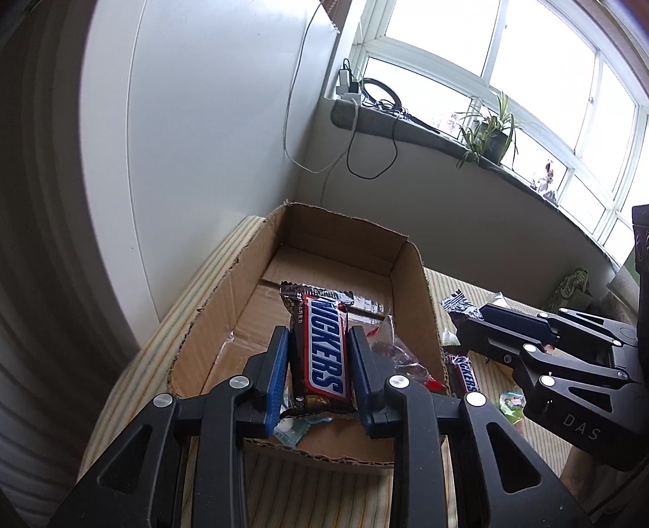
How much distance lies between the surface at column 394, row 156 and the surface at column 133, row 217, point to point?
about 648 mm

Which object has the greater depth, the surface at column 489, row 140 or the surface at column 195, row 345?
the surface at column 489, row 140

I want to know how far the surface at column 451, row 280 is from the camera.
about 375 mm

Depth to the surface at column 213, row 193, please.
about 255 mm

